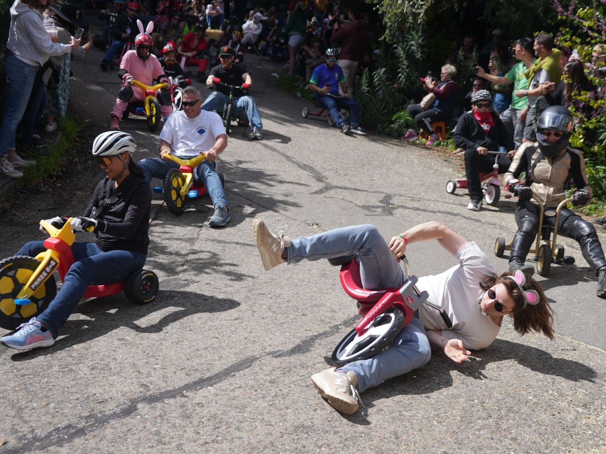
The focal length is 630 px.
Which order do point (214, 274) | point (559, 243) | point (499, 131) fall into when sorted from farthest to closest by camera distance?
point (499, 131) → point (559, 243) → point (214, 274)

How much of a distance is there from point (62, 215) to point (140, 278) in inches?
94.6

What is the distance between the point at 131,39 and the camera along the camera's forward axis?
46.1 feet

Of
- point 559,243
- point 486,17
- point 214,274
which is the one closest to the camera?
point 214,274

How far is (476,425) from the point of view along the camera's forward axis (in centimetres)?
347

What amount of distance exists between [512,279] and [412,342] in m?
0.71

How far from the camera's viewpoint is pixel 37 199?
691 cm

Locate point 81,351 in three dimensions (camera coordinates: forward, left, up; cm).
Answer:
(400, 139, -78)

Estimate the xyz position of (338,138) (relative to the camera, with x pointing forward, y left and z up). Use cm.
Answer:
(1131, -63, 158)

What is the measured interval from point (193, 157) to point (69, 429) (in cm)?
453

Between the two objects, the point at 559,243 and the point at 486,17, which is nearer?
the point at 559,243

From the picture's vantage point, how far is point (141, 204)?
4611mm

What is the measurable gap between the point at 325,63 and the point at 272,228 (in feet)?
20.8

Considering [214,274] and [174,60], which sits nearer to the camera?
[214,274]

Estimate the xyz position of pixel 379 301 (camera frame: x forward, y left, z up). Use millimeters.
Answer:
(3886, -469, -459)

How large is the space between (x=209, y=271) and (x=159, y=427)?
7.71 ft

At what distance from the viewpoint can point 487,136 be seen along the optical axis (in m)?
8.42

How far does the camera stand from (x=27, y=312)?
4196 millimetres

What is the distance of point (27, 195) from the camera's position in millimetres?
6956

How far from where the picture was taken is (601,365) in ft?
14.0

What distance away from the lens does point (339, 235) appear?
387 cm

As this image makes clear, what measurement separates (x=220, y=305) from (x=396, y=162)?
18.9 feet
